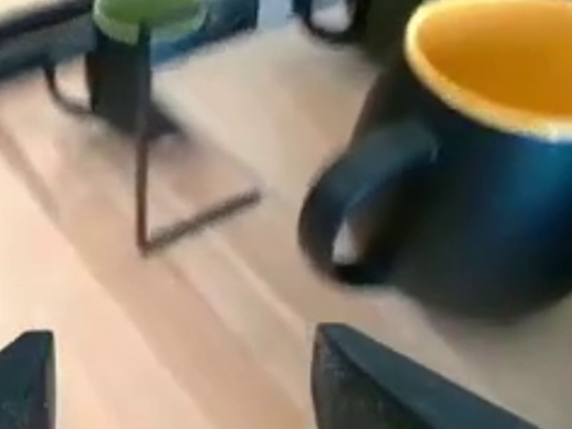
closer to camera (the spot at column 246, row 42 vs the yellow mug at column 539, row 139): yellow mug at column 539, row 139
measured depth of the spot at column 444, row 304 (inches): 13
proximity winner the spot at column 37, row 1 vs the spot at column 221, row 149: spot at column 221, row 149
measured depth of the spot at column 355, row 1 (inches): 18
camera proximity the spot at column 539, row 277 vs the spot at column 182, row 318: spot at column 539, row 277
